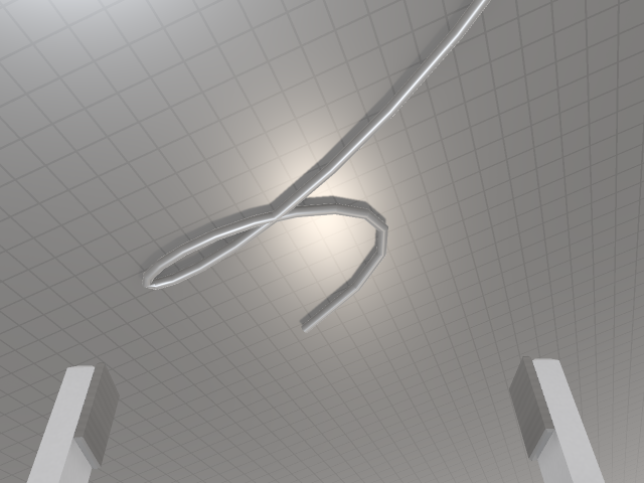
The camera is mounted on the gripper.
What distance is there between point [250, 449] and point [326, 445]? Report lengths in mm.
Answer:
As the crow flies, point [250, 449] to point [326, 445] is 54 mm.
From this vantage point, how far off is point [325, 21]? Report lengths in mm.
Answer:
Looking through the camera, point [325, 21] is about 195 mm away.
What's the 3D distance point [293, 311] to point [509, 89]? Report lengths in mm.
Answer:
Measured in 3D, the distance from point [293, 311] to point [509, 89] is 147 mm.
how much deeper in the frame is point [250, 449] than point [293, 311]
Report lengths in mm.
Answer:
From the viewpoint, point [250, 449] is farther than point [293, 311] by approximately 85 mm.
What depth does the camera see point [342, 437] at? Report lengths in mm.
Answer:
Point [342, 437] appears at a camera distance of 394 mm.
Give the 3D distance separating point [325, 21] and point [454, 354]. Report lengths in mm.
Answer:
The vector from point [325, 21] to point [454, 354] has a length of 230 mm.
